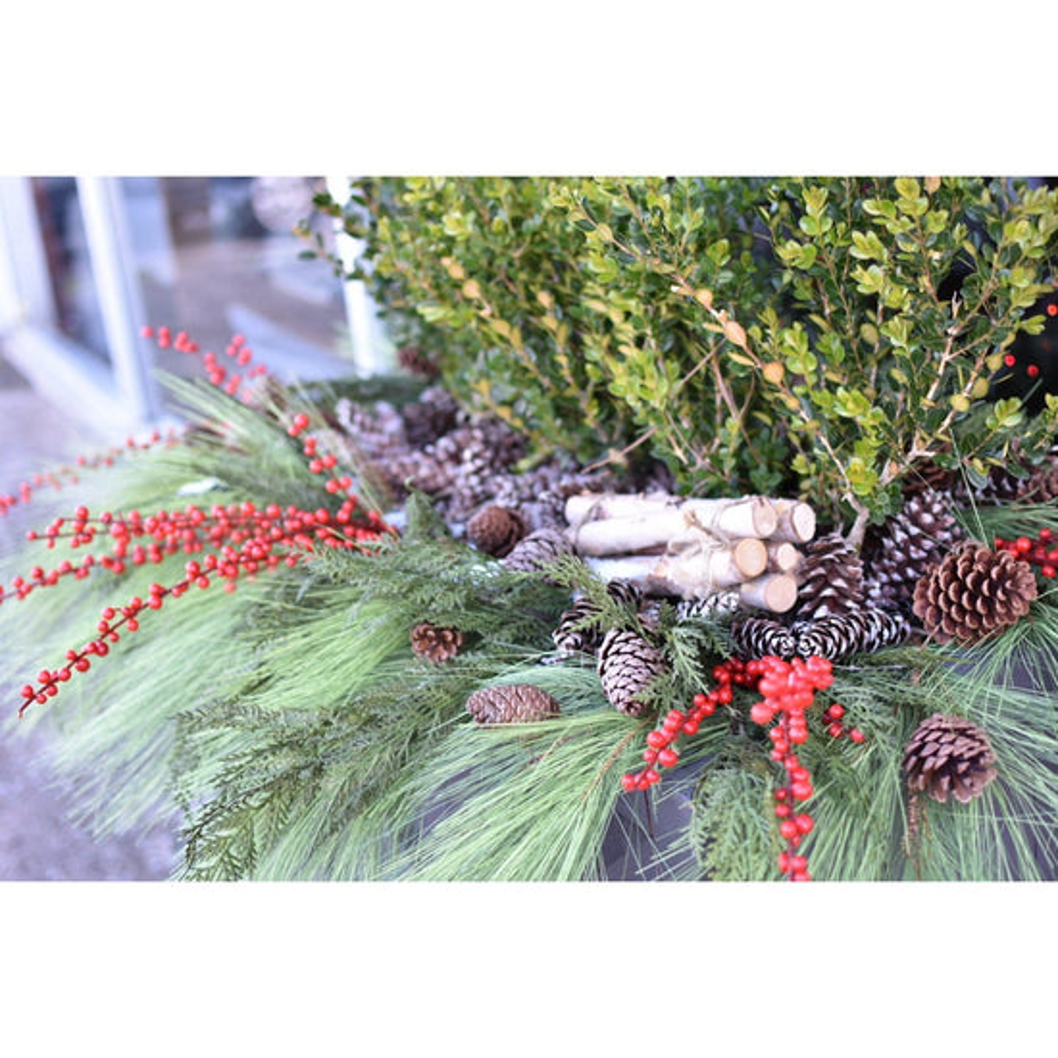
depth of the small pine cone at (974,593)
Measure in centimeters. Number only. 99.4
How far from the camera would you say the birch log at (664,518) is? Measure in centimeters. Number only. 109.9
Before I do anything, I need to know how wide the small pine cone at (974,593) is. Measure in centimeters. Number only. 8.0
In three-dimensional space, how far apart are the red berry stem at (781,733) and the small pine cone at (974,593)? Measure in centimeters. Number only. 18.3
Test: the birch log at (664,518) width greater than 4.8 centimeters? No.
how long is the pine cone at (820,635)
Measure in centimeters. Number only. 11.6
In this picture, how far from the camera is the pine cone at (820,635)? Measure in centimeters. Number only. 99.0
